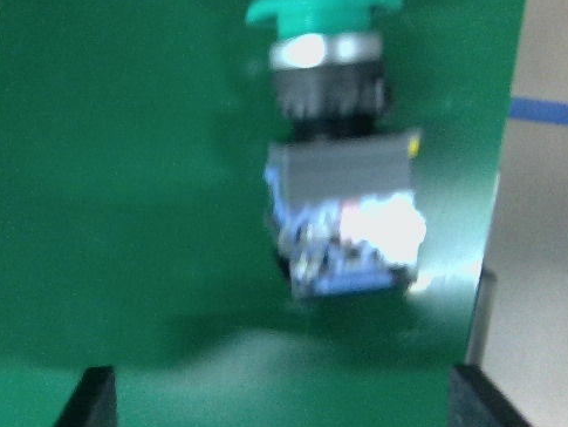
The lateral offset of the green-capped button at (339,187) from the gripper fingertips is 12 mm right.
